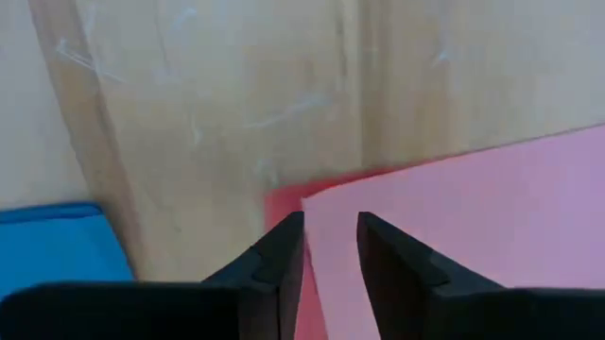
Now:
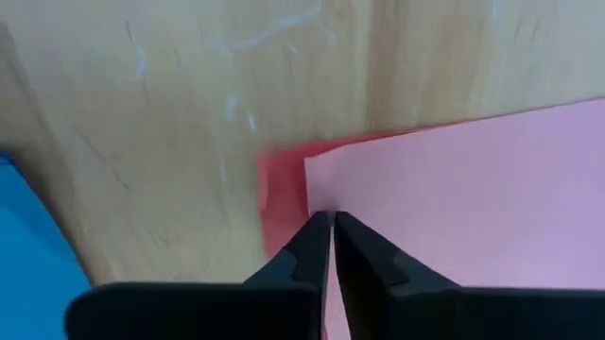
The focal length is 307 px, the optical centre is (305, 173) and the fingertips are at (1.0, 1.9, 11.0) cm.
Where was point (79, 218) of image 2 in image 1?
[144, 256]
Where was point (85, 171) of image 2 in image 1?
[150, 218]
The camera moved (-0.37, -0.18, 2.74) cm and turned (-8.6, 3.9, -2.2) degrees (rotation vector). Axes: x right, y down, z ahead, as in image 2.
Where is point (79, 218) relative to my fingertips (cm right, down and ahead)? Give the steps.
Same point in image 1: (144, 256)
Lens distortion: small
Corrected for the turn = (144, 256) rotated by (8.6, -3.9, 2.2) degrees = (119, 204)
Shift in x = 119 - 79 = 40 px
Pixels from centre = 119 - 305 = -186 px
Depth = (focal length × move right - pixels from centre × move ahead) / shift = (307 × (-0.37) - (-186) × 2.74) / 40 = (-113.59 - (-509.64)) / 40 = 396.05 / 40 = 9.9 cm
Right of the camera = (x - centre x) × depth / focal length = (79 - 305) × 9.9 / 307 = -7.3 cm
Down from the camera = (y - centre y) × depth / focal length = (218 - 173) × 9.9 / 307 = 1.5 cm
From the fingertips = (right, down, depth) - fingertips = (-7.3, 1.5, 9.9) - (1.0, 1.9, 11.0) = (-8.3, -0.4, -1.1) cm
Between the fingers? no
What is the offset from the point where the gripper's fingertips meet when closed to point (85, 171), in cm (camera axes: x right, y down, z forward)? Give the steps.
Same point in image 1: (150, 218)
Lens distortion: small
Corrected for the turn = (150, 218) rotated by (8.6, -3.9, 2.2) degrees = (124, 166)
Shift in x = 124 - 85 = 39 px
Pixels from centre = 124 - 305 = -181 px
Depth = (focal length × move right - pixels from centre × move ahead) / shift = (307 × (-0.37) - (-181) × 2.74) / 39 = (-113.59 - (-495.94)) / 39 = 382.35 / 39 = 9.8 cm
Right of the camera = (x - centre x) × depth / focal length = (85 - 305) × 9.8 / 307 = -7.0 cm
Down from the camera = (y - centre y) × depth / focal length = (171 - 173) × 9.8 / 307 = -0.1 cm
From the fingertips = (right, down, depth) - fingertips = (-7.0, -0.1, 9.8) - (1.0, 1.9, 11.0) = (-8.0, -2.0, -1.2) cm
Between the fingers? no
